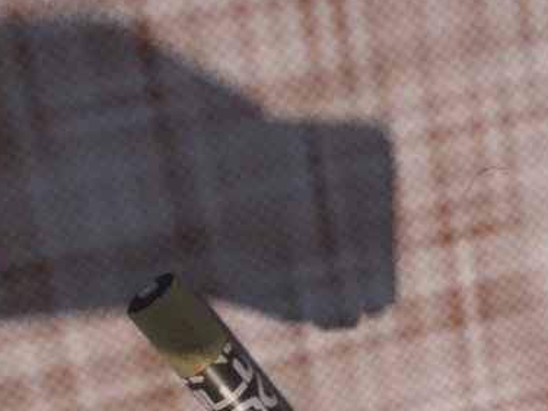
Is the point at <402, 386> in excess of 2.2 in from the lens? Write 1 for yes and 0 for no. 1
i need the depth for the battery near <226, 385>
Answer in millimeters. 110 mm
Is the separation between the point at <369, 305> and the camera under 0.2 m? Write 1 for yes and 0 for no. 1
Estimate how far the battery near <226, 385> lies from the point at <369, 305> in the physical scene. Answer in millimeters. 31 mm
